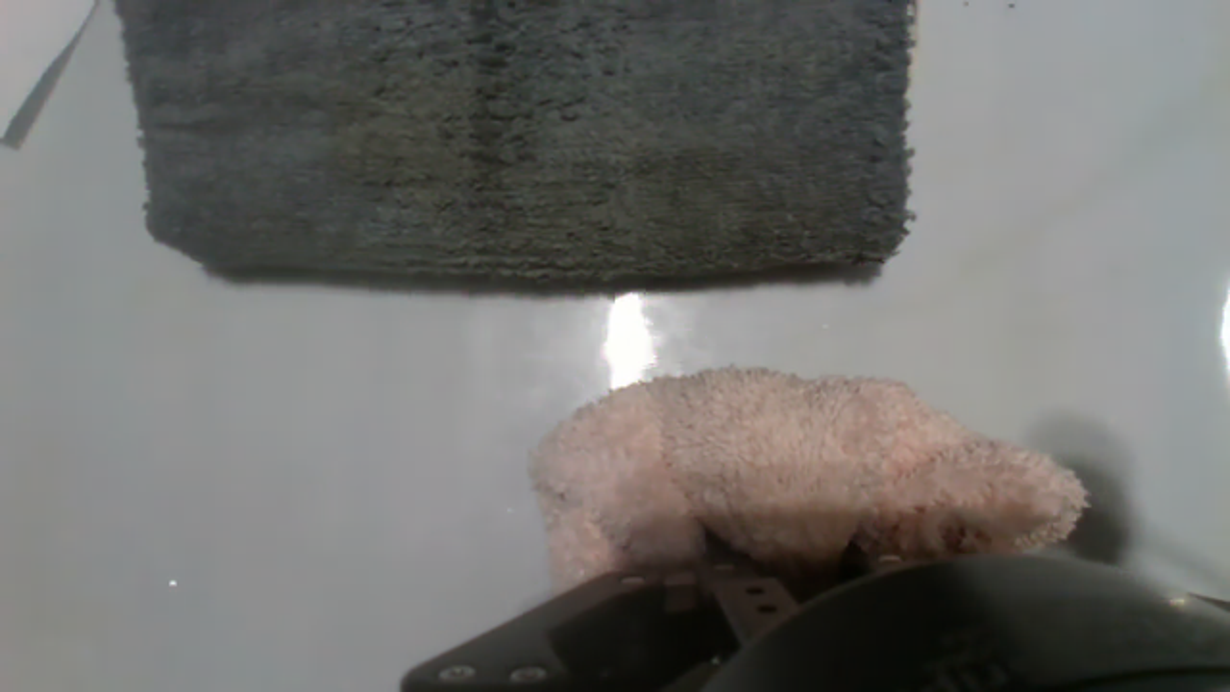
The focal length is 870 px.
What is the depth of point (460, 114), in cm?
20.3
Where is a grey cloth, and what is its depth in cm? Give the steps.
Position in the image: (558, 141)
Opposite edges: (143, 141), (904, 141)
Size in pixels = 904 − 143 = 761 px
Actual size ≈ 18.3 cm
Distance from the camera = focal length × actual size ÷ size in pixels = 870 × 18.3 ÷ 761 = 20.9 cm
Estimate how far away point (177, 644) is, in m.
0.24
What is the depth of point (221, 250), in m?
0.22
